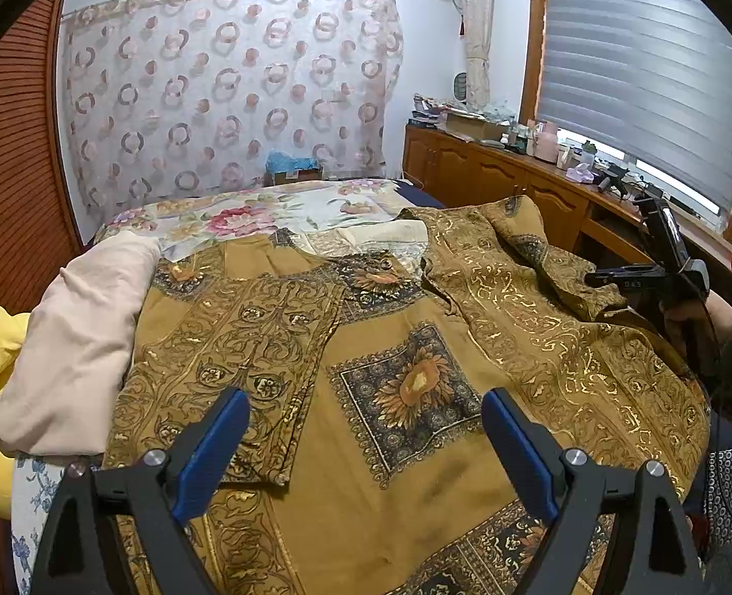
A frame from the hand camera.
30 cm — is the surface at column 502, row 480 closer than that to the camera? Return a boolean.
True
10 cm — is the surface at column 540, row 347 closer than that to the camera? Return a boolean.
False
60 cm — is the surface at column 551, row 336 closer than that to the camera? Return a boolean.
True
